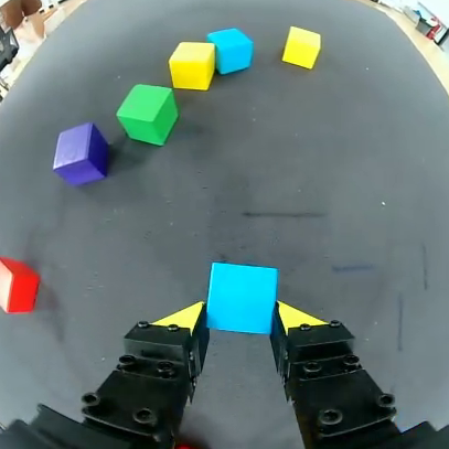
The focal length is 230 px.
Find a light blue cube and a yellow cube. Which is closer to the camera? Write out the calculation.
Light blue cube: at (242, 289), depth ≈ 10.1 cm
Yellow cube: at (192, 62), depth ≈ 14.0 cm
Comparison: 10.1 < 14.0
Closer to the camera: light blue cube
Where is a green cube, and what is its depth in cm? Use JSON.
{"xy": [148, 113], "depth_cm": 12.5}
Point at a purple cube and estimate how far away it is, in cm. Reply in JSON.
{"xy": [82, 146], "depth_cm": 11.5}
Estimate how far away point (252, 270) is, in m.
0.104
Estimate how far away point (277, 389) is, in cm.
11.9
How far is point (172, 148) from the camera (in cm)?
15.2
